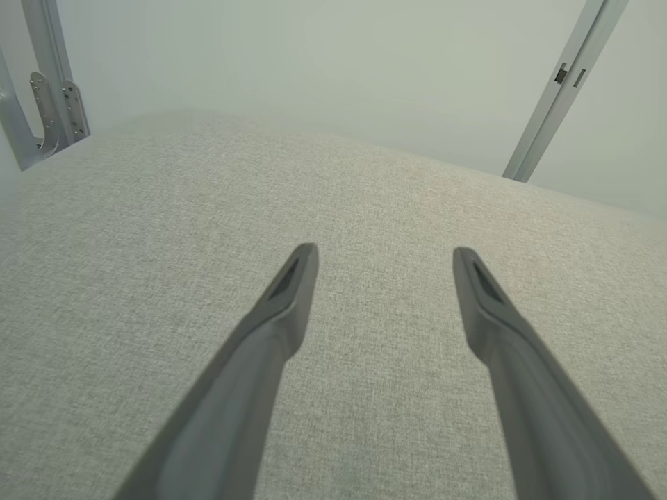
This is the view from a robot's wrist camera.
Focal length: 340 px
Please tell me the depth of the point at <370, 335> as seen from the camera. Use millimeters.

204 mm

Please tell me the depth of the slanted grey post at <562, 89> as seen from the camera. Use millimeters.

550 mm

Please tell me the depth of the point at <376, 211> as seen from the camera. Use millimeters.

299 mm

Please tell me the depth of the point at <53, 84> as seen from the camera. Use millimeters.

688 mm

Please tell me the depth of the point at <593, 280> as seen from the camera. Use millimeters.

266 mm

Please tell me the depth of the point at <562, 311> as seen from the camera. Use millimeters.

236 mm

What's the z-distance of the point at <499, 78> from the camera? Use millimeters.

558 mm

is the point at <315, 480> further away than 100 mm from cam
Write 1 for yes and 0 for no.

1

